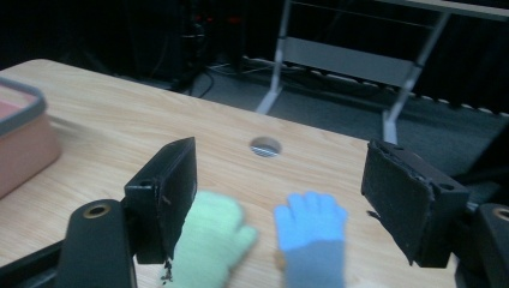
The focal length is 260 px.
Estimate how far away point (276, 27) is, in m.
1.648
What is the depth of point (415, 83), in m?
1.842
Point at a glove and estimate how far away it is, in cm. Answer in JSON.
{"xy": [311, 219], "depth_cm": 30.4}
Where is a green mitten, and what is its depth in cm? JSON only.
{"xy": [216, 240], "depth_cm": 26.2}
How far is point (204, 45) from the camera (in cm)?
185.1
